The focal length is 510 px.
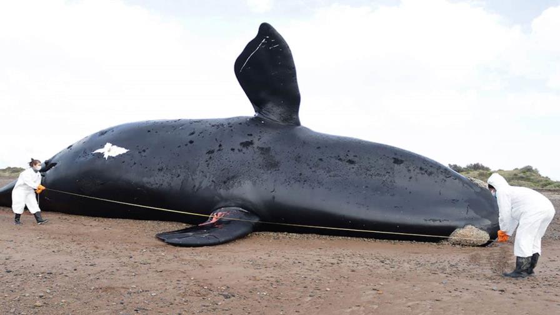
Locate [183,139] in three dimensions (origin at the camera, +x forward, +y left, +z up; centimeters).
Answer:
(1034, 195, 37)

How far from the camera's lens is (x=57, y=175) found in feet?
36.7

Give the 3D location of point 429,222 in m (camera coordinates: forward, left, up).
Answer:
(8.69, -2.53, -1.11)

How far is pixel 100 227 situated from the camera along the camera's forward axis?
9430mm

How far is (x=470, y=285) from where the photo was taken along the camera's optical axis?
5715 millimetres

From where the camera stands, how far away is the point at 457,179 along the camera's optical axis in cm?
917

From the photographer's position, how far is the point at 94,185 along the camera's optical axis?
34.9 feet

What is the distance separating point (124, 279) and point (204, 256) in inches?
59.1

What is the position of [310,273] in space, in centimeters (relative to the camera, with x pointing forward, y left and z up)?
(607, -37, -138)

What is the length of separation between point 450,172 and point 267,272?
187 inches

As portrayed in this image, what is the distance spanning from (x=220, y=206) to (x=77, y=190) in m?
3.56

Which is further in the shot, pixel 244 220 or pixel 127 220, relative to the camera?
pixel 127 220

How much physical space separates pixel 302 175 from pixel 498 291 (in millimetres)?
4359

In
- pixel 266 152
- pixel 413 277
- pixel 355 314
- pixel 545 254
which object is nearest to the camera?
pixel 355 314

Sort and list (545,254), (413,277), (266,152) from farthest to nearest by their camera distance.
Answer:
(266,152) > (545,254) > (413,277)

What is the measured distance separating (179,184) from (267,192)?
183 cm

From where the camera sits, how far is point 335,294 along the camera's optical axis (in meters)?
5.26

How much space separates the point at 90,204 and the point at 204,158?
9.40 feet

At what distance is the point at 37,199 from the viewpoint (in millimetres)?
11719

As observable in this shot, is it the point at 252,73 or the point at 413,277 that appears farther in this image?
the point at 252,73

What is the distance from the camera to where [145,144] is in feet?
34.4

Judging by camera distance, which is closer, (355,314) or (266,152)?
(355,314)

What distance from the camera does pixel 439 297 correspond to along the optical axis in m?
5.20
